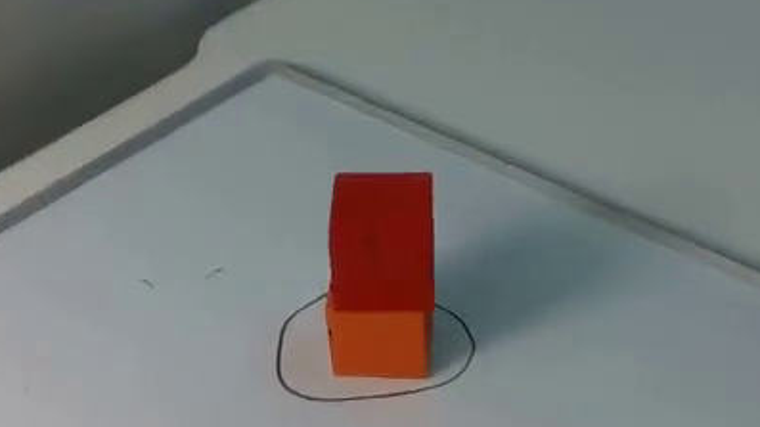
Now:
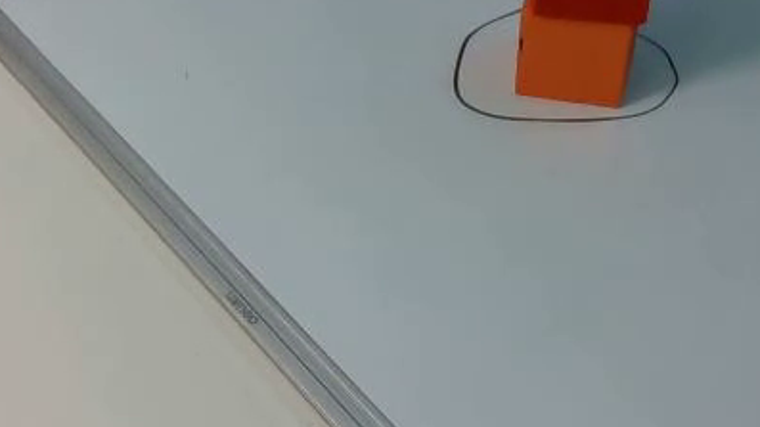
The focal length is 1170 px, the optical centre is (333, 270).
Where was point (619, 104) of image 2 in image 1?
[426, 375]
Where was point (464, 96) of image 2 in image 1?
[287, 382]
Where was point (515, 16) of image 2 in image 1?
[323, 303]
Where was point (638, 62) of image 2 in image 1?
[437, 335]
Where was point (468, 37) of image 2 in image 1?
[286, 323]
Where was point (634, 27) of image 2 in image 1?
[426, 313]
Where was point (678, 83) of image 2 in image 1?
[476, 349]
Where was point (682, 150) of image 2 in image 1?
[486, 412]
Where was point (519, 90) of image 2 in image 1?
[337, 372]
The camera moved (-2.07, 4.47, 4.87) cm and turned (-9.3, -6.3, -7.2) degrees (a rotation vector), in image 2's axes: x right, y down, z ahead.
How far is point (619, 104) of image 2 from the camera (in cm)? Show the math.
Same point in image 1: (426, 375)
Lens distortion: small
With the camera's turn undone = (426, 375) rotated by (9.3, 6.3, 7.2) degrees = (555, 204)
Shift in y = 204 - 104 = 100 px
Pixels from centre = 204 - 270 = -66 px
Depth = (focal length × move down - pixels from centre × move ahead) / shift = (1170 × 4.47 - (-66) × 4.87) / 100 = (5229.9 - (-321.42)) / 100 = 5551.32 / 100 = 55.5 cm
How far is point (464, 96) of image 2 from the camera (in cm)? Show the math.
Same point in image 1: (287, 382)
Lens distortion: small
With the camera's turn undone = (287, 382) rotated by (9.3, 6.3, 7.2) degrees = (414, 193)
Shift in y = 193 - 96 = 97 px
Pixels from centre = 193 - 270 = -77 px
Depth = (focal length × move down - pixels from centre × move ahead) / shift = (1170 × 4.47 - (-77) × 4.87) / 97 = (5229.9 - (-374.99)) / 97 = 5604.89 / 97 = 57.8 cm
